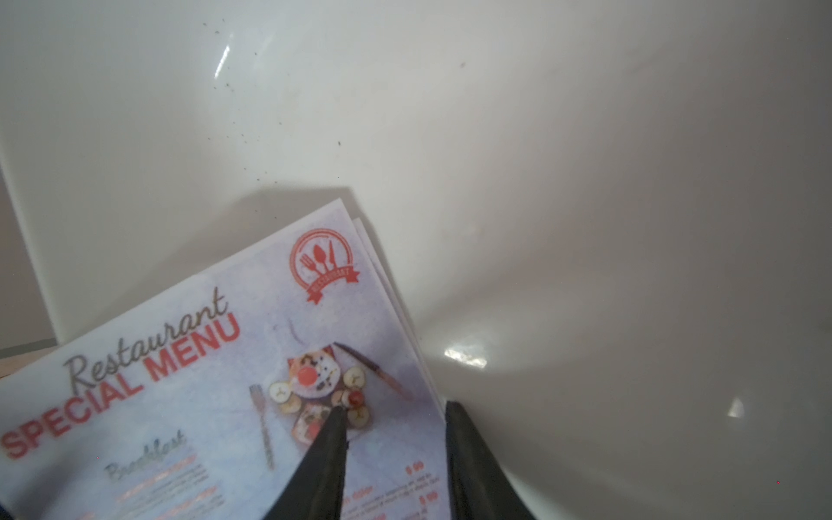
### Give the horizontal offset in the image from the fingertips to the pinkish SPECIAL MENU sheet at (166, 419). [inches] Tell me briefly.
2.9 inches to the left.

